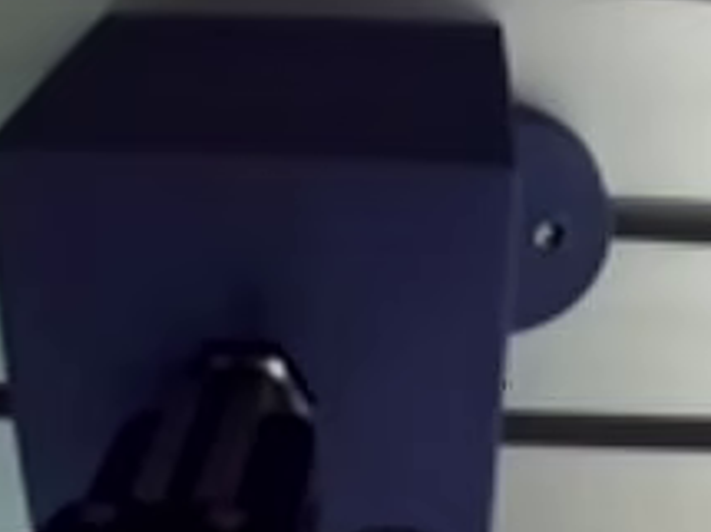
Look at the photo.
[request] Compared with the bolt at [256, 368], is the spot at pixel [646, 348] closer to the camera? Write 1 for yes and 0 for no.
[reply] 0
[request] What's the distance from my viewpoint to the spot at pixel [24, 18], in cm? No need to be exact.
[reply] around 23cm
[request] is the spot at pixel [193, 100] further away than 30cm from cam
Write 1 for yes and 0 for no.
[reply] 0
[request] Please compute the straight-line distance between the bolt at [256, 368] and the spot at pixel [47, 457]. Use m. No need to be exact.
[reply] around 0.04m
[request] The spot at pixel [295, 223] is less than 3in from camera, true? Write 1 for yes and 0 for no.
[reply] 0
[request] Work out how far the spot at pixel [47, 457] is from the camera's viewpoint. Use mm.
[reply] around 190mm
